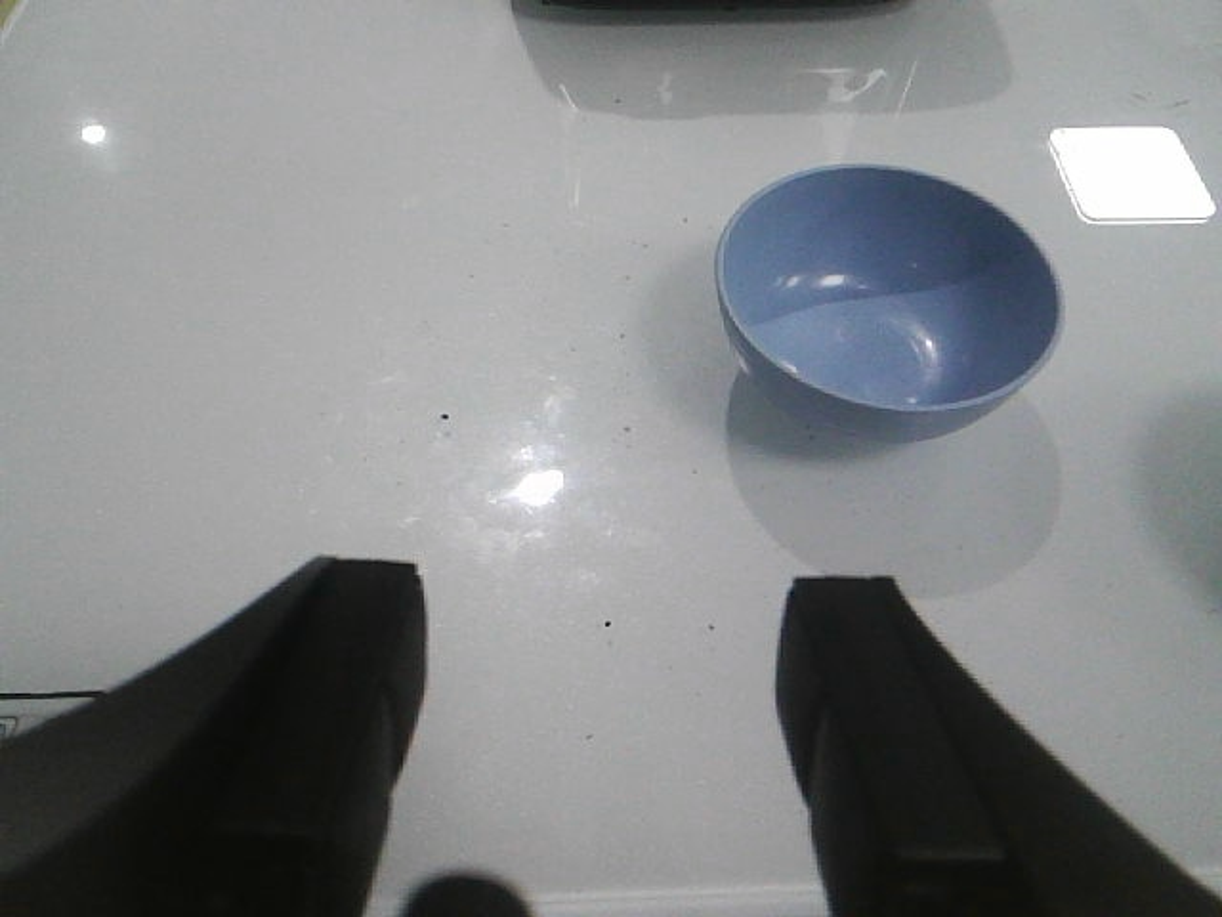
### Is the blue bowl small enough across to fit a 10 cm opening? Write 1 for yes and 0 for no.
0

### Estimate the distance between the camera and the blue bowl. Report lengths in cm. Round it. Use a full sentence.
From the lens, the blue bowl is about 43 cm away.

